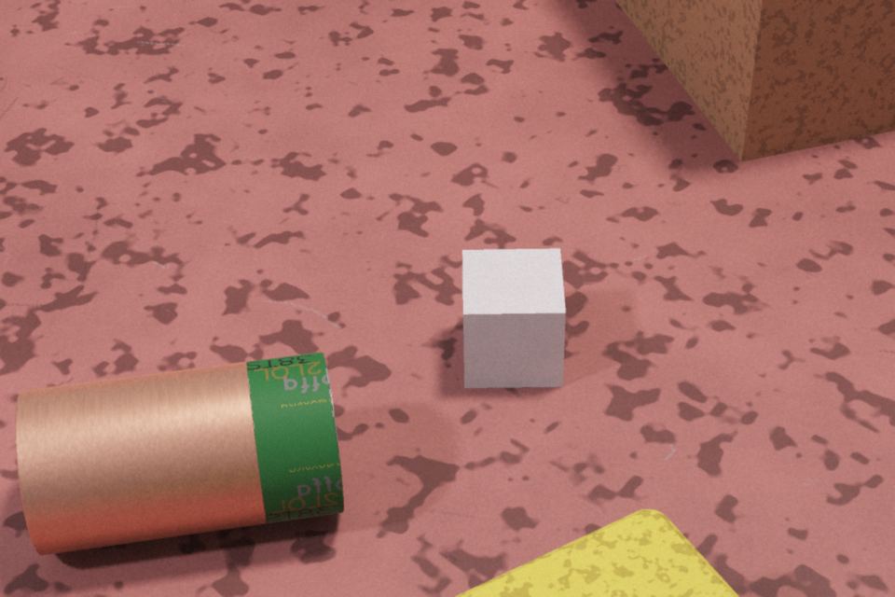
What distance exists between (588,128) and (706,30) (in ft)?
0.134

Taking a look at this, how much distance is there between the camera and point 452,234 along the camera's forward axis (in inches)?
15.50

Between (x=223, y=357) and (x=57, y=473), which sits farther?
(x=223, y=357)

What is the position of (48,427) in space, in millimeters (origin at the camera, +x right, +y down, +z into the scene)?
(-77, 25, 298)

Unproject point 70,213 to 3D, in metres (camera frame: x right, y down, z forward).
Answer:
(-0.098, -0.022, 0.403)

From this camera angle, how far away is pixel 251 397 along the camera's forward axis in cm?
30.3

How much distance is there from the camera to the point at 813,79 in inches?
15.92

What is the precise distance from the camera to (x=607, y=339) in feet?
1.190

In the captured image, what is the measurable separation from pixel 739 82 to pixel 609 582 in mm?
183

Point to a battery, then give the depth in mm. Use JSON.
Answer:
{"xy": [177, 453], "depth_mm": 298}

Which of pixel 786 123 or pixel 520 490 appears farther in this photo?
pixel 786 123

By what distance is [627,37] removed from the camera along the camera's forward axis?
1.522 ft

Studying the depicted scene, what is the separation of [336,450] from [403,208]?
0.373 ft

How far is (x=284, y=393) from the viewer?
30.4 cm

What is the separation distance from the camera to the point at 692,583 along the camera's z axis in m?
0.264

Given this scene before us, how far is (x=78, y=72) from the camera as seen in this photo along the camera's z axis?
17.92 inches

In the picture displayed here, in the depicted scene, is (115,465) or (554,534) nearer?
(115,465)

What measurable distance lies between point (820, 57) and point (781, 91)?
0.013m
